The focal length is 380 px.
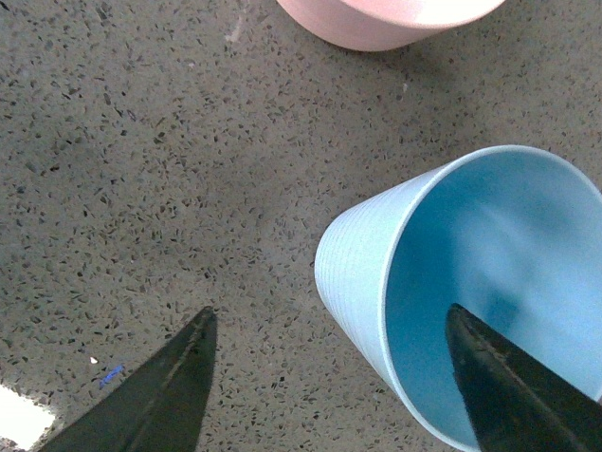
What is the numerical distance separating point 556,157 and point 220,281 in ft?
0.400

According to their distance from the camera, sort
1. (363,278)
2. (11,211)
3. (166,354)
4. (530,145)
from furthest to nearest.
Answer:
1. (530,145)
2. (11,211)
3. (363,278)
4. (166,354)

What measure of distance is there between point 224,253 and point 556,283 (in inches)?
4.67

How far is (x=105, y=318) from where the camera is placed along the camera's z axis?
14.1cm

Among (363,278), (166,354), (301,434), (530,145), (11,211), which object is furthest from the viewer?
(530,145)

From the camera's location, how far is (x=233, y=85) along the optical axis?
160 millimetres

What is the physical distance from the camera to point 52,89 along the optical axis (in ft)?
0.458

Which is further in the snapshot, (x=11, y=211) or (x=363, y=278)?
(x=11, y=211)

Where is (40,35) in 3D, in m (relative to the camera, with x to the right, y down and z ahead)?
(-0.096, -0.070, 0.139)

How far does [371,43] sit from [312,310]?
11.6 cm

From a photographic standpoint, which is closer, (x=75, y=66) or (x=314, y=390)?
(x=75, y=66)

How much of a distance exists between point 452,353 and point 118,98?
0.481 ft

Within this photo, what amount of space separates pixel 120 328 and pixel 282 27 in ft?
0.469

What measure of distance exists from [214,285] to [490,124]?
0.533ft

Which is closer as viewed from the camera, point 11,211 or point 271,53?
point 11,211

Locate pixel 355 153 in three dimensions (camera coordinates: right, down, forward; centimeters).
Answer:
(2.5, -3.3, 17.5)

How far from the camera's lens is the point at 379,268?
0.289 feet

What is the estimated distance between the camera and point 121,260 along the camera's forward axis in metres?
0.144

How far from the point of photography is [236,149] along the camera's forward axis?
0.159 meters

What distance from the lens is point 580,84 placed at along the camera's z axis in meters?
0.220

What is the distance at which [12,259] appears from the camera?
0.133m

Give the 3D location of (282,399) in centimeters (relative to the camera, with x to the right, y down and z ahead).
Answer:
(-0.8, 7.4, 16.0)

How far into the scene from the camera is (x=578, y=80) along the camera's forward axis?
0.721ft
